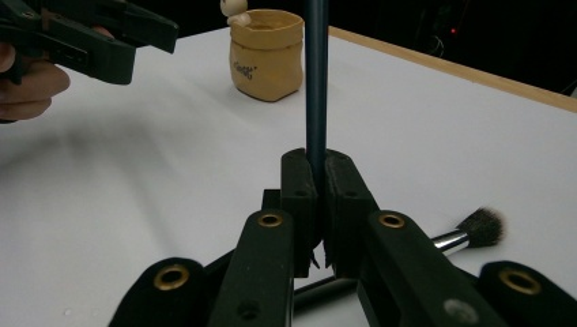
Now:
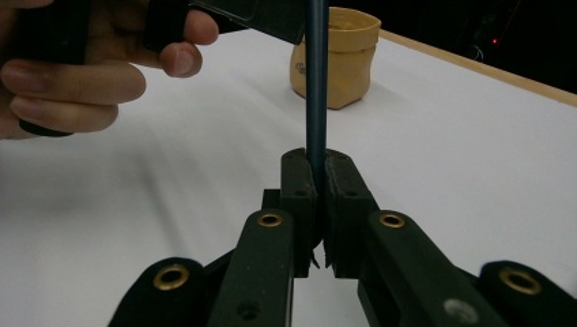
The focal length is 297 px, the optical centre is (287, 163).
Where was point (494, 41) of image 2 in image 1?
[453, 31]
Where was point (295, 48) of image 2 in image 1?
[231, 48]
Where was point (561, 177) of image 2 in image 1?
[459, 146]
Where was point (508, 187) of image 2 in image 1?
[414, 158]
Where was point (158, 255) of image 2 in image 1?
[97, 238]
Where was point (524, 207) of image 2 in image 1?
[424, 173]
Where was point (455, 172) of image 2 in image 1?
[370, 149]
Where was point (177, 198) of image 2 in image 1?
[118, 189]
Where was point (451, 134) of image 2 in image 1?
[373, 116]
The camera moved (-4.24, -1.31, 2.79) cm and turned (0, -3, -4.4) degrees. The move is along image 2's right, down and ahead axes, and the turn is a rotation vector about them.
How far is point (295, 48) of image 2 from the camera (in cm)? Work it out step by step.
In image 1: (231, 48)
Lens distortion: small
Corrected for the turn = (231, 48) rotated by (0, 3, 4.4) degrees = (256, 46)
Parallax in x = 256 - 295 = -39 px
Pixels from centre = 256 - 287 = -31 px
Depth = (focal length · move right - pixels from centre · move ahead) / parallax = (297 · (-4.24) - (-31) · 2.79) / (-39) = (-1259.28 - (-86.49)) / (-39) = -1172.79 / (-39) = 30.1 cm
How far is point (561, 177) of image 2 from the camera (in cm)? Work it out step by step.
In image 1: (459, 146)
Lens distortion: small
Corrected for the turn = (459, 146) rotated by (0, 3, 4.4) degrees = (481, 160)
Parallax in x = 481 - 561 = -80 px
Pixels from centre = 481 - 287 = 194 px
Depth = (focal length · move right - pixels from centre · move ahead) / parallax = (297 · (-4.24) - 194 · 2.79) / (-80) = (-1259.28 - 541.26) / (-80) = -1800.54 / (-80) = 22.5 cm
